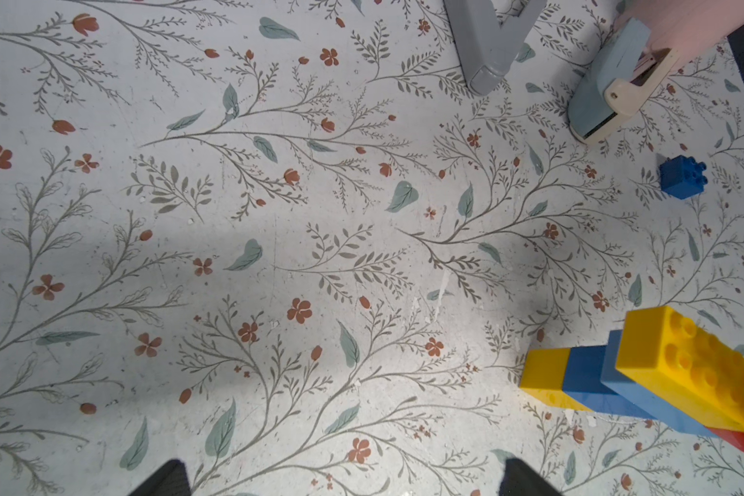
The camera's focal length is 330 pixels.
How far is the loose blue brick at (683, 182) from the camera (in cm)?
33.8
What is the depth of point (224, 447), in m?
0.196
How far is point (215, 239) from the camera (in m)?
0.218
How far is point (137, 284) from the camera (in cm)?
20.0
